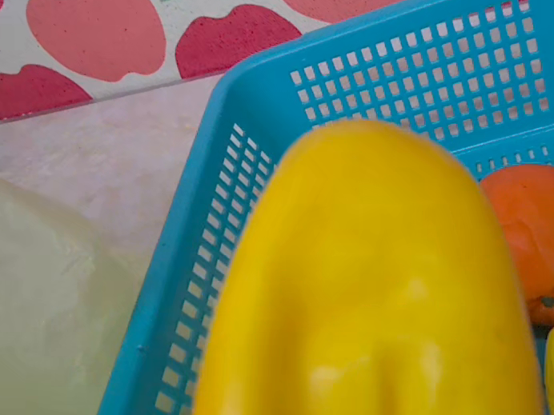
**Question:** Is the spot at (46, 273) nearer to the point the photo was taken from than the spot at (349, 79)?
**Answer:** yes

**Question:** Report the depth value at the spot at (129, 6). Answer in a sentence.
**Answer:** The spot at (129, 6) sits about 65.1 cm away.

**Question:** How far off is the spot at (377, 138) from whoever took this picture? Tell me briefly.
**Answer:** Roughly 7.8 cm.

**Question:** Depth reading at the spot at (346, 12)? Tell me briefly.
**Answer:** Somewhere near 56.3 cm.

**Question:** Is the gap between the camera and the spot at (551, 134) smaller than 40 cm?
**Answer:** yes

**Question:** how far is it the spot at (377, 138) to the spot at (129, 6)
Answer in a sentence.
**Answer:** It comes to 63.9 cm.

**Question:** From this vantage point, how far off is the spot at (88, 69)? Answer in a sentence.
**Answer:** It's 74.6 cm away.

